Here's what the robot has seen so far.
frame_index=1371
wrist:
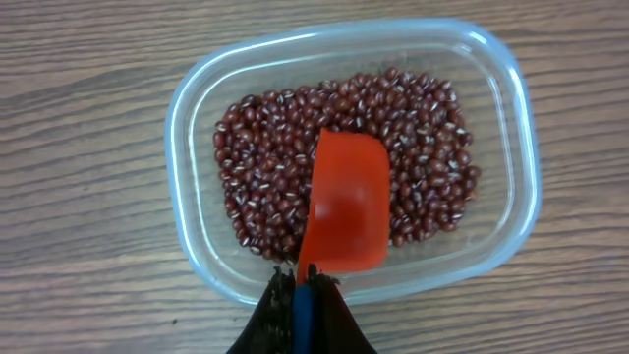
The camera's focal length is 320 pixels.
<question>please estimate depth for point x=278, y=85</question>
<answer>roughly 15.8 centimeters</answer>
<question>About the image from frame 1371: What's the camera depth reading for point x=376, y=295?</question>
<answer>roughly 19.8 centimeters</answer>
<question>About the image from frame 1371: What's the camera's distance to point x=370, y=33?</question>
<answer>roughly 13.6 centimeters</answer>
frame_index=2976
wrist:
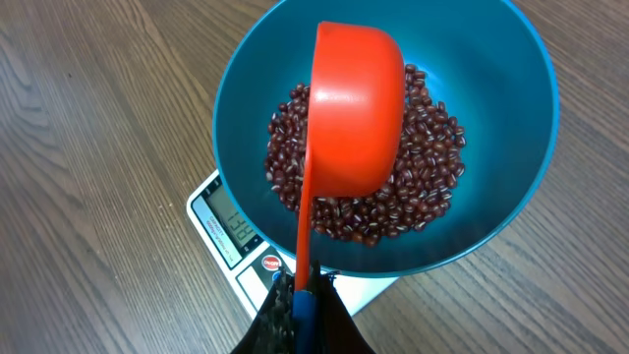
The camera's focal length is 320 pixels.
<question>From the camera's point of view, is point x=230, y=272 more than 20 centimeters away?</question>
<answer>yes</answer>
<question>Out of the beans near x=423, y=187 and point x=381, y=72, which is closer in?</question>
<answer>point x=381, y=72</answer>
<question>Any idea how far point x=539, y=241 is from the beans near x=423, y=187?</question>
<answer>roughly 9.8 centimeters</answer>
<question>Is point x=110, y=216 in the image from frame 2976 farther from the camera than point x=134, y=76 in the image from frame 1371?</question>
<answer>yes</answer>
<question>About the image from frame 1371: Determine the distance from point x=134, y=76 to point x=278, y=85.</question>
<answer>roughly 10.9 centimeters</answer>
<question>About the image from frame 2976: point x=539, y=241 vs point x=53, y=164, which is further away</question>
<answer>point x=53, y=164</answer>
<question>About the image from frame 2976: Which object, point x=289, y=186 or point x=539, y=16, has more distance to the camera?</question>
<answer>point x=539, y=16</answer>
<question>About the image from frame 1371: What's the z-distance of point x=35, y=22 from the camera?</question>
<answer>roughly 20.1 centimeters</answer>
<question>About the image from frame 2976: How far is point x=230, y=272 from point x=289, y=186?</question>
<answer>roughly 9.8 centimeters</answer>
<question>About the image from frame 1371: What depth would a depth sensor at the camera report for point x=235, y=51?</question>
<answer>roughly 13.2 centimeters</answer>
